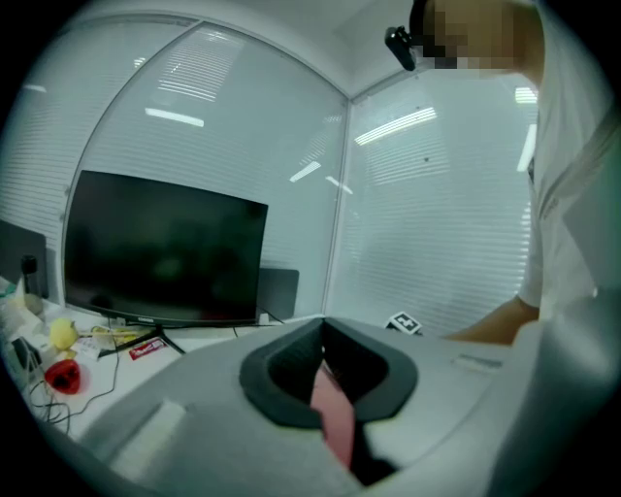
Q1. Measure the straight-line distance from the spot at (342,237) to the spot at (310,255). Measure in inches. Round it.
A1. 9

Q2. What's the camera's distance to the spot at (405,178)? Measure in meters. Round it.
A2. 0.60

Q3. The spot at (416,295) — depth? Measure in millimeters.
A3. 517

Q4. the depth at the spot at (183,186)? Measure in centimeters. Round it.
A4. 30

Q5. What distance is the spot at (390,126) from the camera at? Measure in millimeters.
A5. 658

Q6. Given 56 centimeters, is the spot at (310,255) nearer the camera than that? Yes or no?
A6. No

